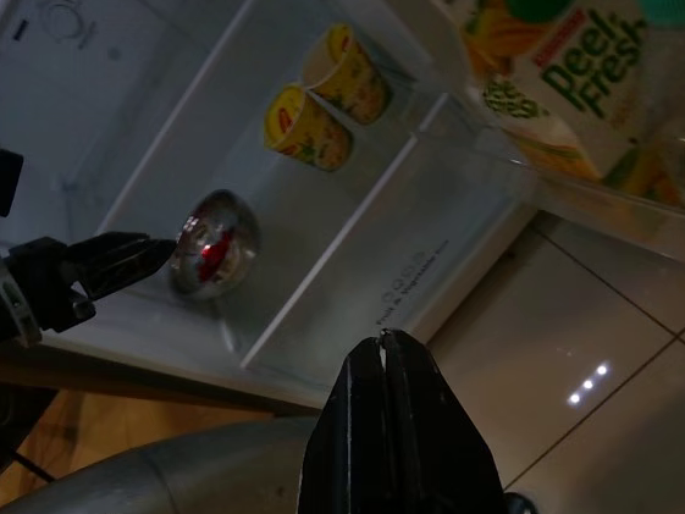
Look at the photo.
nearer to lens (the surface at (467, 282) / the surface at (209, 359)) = surface at (209, 359)
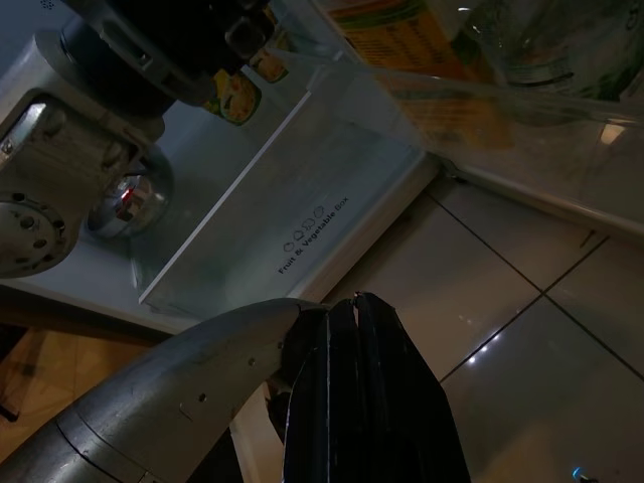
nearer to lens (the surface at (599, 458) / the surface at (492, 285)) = surface at (599, 458)
